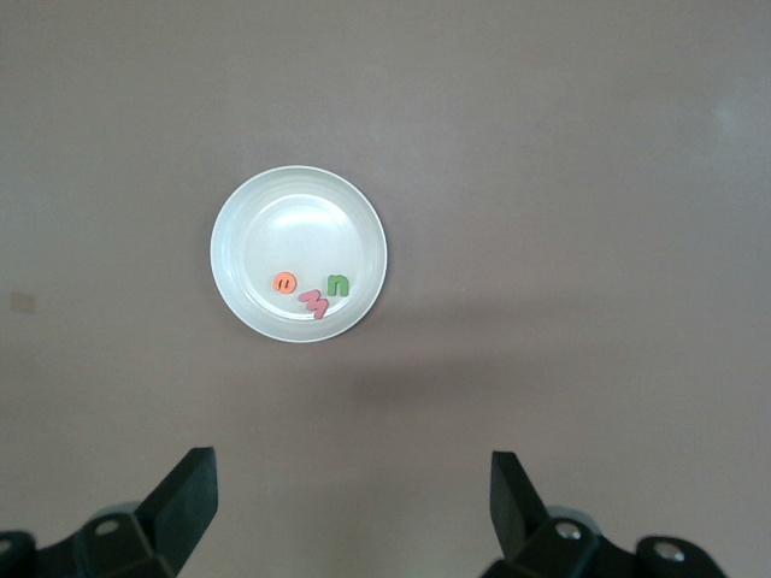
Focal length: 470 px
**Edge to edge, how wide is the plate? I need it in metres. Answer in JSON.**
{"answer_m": 0.196}

